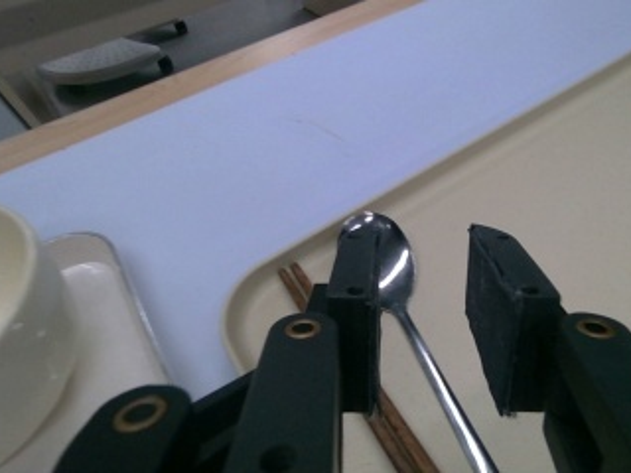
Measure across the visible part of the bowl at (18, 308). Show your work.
Real span ≈ 8.6 cm
Opposite edges: (19, 219), (19, 448)
Span in pixels = 448 - 219 = 229 px
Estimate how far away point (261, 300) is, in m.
0.211
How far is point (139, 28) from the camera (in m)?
1.169
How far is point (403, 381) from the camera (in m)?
0.180
